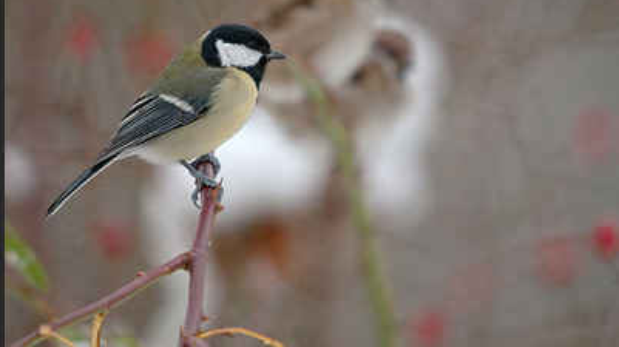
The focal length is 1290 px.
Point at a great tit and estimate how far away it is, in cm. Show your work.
Position in the image: (189, 105)
Edge pixels: (50, 213), (266, 40)
Size in the image = √((266 - 50)² + (213 - 40)²) = 277 px
True size ≈ 13.0 cm
Depth = focal length · true size / size in the image = 1290 · 13.0 / 277 = 60.5 cm
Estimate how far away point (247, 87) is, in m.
0.605
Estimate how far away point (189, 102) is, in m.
0.613
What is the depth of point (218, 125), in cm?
59.7
